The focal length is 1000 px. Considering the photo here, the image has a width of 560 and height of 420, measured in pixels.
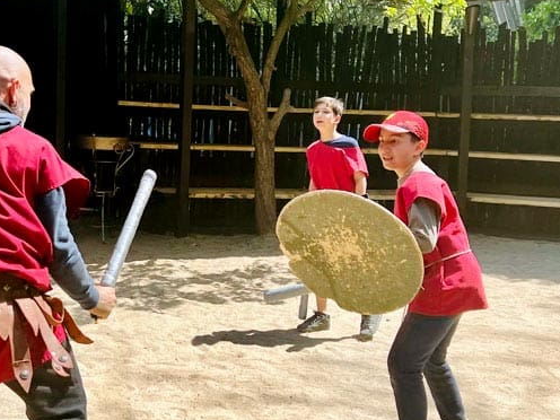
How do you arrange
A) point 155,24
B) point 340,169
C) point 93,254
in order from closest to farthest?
point 340,169, point 93,254, point 155,24

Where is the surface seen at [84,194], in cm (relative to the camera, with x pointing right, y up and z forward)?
(-62, 5, 309)

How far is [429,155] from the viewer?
12.4 meters

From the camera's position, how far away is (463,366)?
20.5 ft

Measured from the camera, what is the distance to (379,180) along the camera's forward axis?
40.9 ft

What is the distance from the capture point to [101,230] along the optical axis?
1078 centimetres

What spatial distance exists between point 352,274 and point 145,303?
3.85m

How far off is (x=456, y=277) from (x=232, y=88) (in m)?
7.84

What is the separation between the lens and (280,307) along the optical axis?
7.70 metres

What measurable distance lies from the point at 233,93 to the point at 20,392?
29.1ft

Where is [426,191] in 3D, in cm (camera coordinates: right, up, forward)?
(57, 7, 403)

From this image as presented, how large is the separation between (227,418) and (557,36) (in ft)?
28.9

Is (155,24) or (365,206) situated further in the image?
(155,24)

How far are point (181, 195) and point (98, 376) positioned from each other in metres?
5.27

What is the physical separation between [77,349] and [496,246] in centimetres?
593

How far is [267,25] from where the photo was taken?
11957mm

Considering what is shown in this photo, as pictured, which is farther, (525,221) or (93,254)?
(525,221)

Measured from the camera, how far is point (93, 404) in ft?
17.1

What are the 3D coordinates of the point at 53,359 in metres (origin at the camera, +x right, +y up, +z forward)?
(-0.69, -0.46, 3.01)

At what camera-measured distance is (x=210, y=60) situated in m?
11.7

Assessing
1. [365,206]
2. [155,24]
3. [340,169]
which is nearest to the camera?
[365,206]

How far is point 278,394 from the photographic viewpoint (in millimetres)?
5551

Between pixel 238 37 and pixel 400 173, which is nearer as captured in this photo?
pixel 400 173
